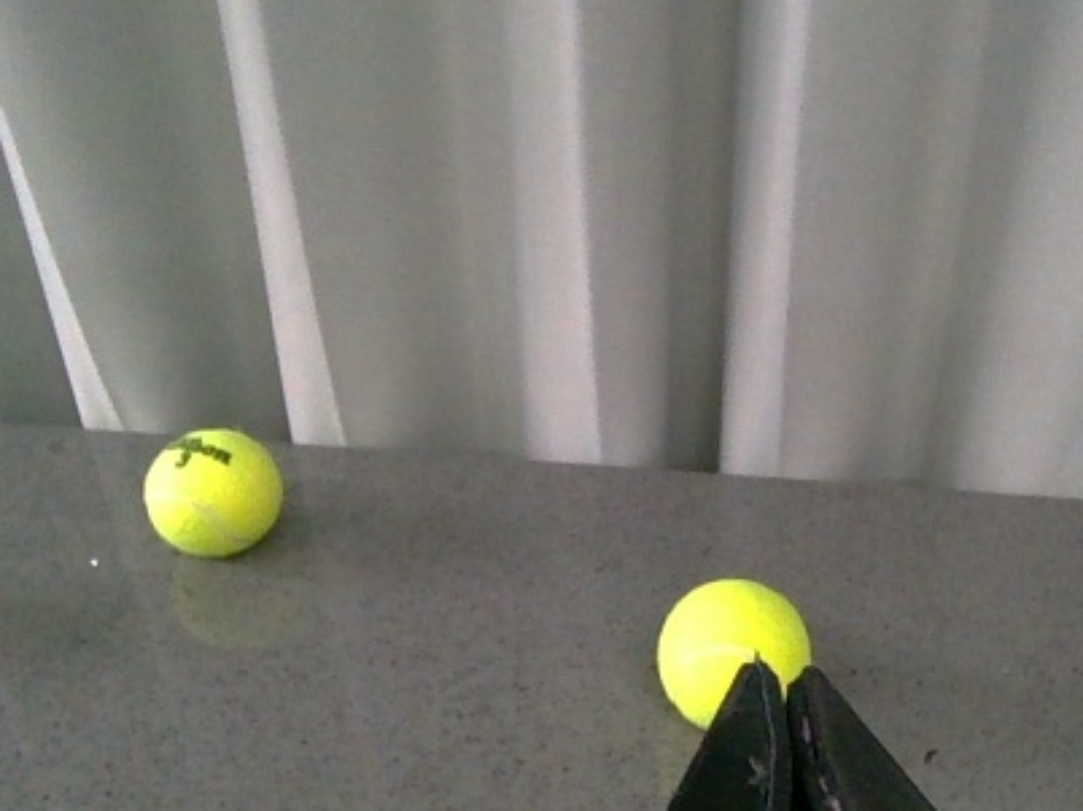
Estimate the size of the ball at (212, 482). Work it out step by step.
True span ≈ 6.9 cm
Endpoints: (212, 429), (212, 556)
Span in the image = 556 - 429 = 127 px
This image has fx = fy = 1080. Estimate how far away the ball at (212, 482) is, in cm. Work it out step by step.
Depth = focal length × true span / span in the image = 1080 × 6.9 / 127 = 58.7 cm
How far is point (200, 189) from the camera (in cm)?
65.7
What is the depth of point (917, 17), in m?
0.55
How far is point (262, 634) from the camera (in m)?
0.54
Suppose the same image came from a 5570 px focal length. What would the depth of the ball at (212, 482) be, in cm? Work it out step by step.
Depth = focal length × true span / span in the image = 5570 × 6.9 / 127 = 302.6 cm
